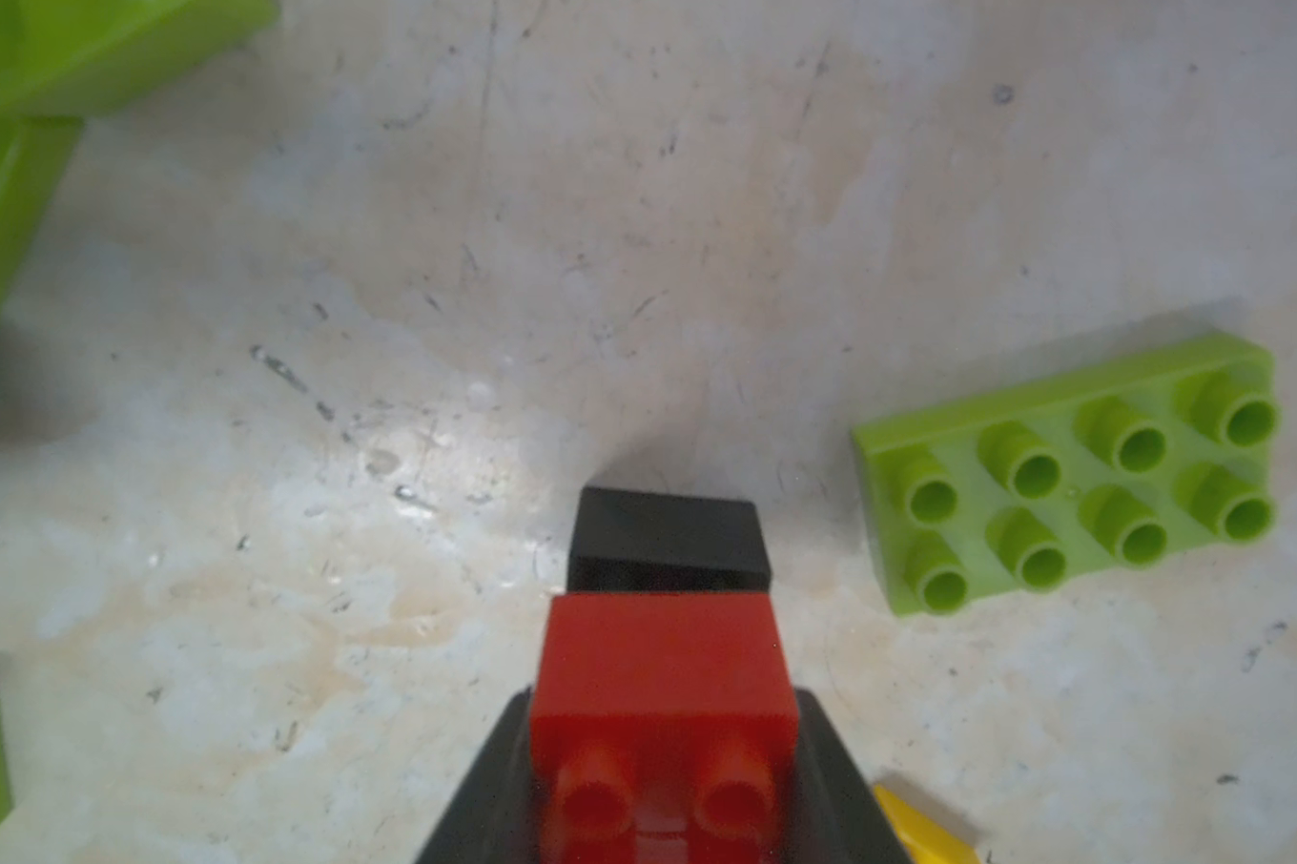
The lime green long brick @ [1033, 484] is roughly 3.2cm across.
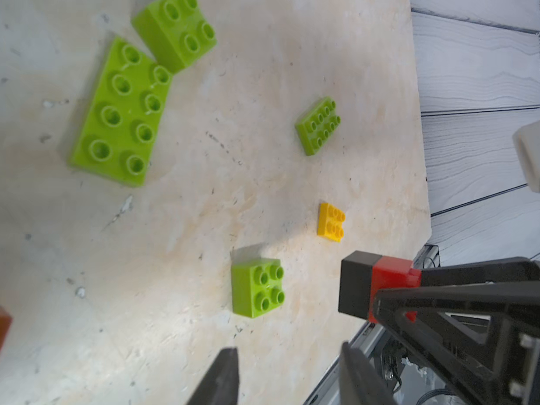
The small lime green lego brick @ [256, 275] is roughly 3.5cm across.
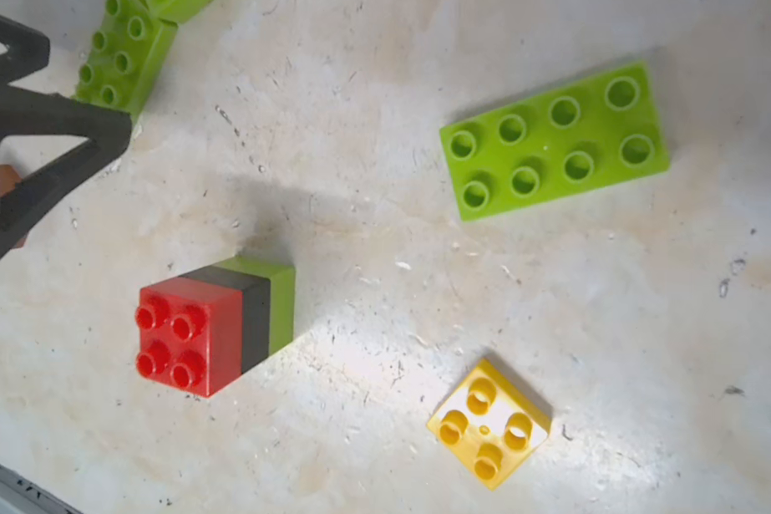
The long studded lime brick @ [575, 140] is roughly 3.1cm across.
